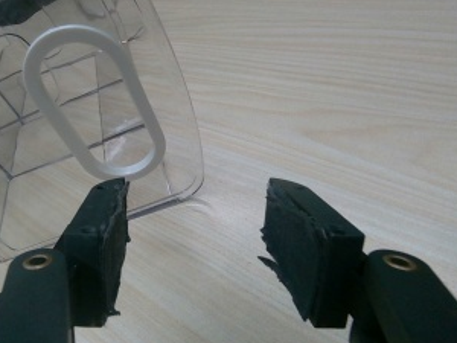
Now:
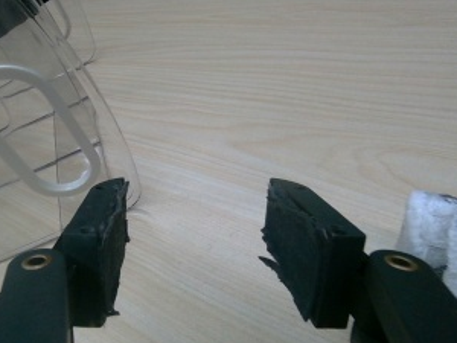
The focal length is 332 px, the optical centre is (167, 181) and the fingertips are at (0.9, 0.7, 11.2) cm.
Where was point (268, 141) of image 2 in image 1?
[348, 130]
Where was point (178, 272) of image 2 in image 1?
[237, 267]
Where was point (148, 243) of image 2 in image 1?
[208, 237]
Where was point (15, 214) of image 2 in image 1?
[60, 196]
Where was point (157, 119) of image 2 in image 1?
[215, 101]
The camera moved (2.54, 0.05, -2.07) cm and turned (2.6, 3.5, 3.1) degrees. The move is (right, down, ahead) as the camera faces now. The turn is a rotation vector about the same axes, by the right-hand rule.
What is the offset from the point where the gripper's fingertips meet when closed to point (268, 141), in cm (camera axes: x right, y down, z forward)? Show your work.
Same point in image 1: (348, 130)
Lens distortion: small
Corrected for the turn = (348, 130) rotated by (-2.6, -3.5, -3.1) degrees = (319, 138)
Parallax in x = 319 - 268 = 51 px
Pixels from centre = 319 - 167 = 152 px
Depth = (focal length × move right - pixels from centre × move ahead) / parallax = (332 × 2.54 - 152 × (-2.07)) / 51 = (843.28 - (-314.64)) / 51 = 1157.92 / 51 = 22.7 cm
Right of the camera = (x - centre x) × depth / focal length = (268 - 167) × 22.7 / 332 = 6.9 cm
Down from the camera = (y - centre y) × depth / focal length = (141 - 181) × 22.7 / 332 = -2.7 cm
From the fingertips = (right, down, depth) - fingertips = (6.9, -2.7, 22.7) - (0.9, 0.7, 11.2) = (6.0, -3.4, 11.5) cm
Between the fingers? no
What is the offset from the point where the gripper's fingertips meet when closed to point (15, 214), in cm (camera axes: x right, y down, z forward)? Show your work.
Same point in image 1: (60, 196)
Lens distortion: small
Corrected for the turn = (60, 196) rotated by (-2.6, -3.5, -3.1) degrees = (38, 218)
Parallax in x = 38 - 15 = 23 px
Pixels from centre = 38 - 167 = -129 px
Depth = (focal length × move right - pixels from centre × move ahead) / parallax = (332 × 2.54 - (-129) × (-2.07)) / 23 = (843.28 - 267.03) / 23 = 576.25 / 23 = 25.1 cm
Right of the camera = (x - centre x) × depth / focal length = (15 - 167) × 25.1 / 332 = -11.5 cm
Down from the camera = (y - centre y) × depth / focal length = (214 - 181) × 25.1 / 332 = 2.5 cm
From the fingertips = (right, down, depth) - fingertips = (-11.5, 2.5, 25.1) - (0.9, 0.7, 11.2) = (-12.4, 1.8, 13.9) cm
Between the fingers? no
